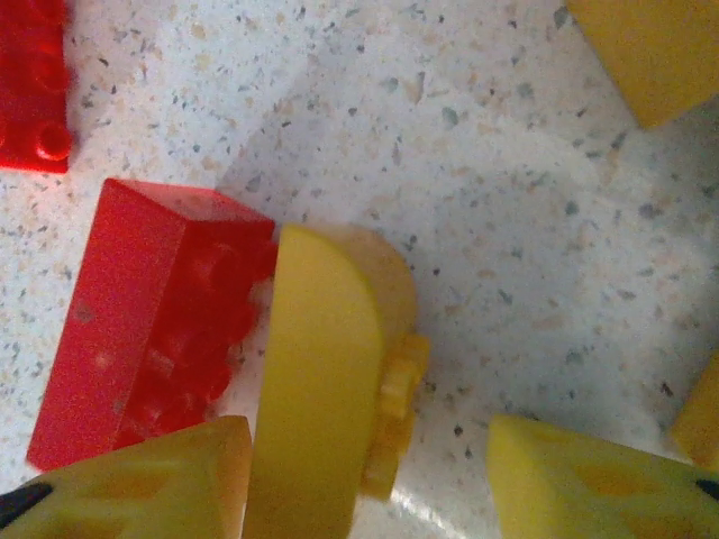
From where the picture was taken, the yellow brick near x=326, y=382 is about 6.8 cm away.
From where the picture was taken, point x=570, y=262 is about 8.5 cm away.
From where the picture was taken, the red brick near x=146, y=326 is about 7.8 cm away.
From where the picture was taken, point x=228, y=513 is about 8.0 cm away.
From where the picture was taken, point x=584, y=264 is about 8.5 cm away.
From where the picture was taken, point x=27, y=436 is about 13.4 cm away.
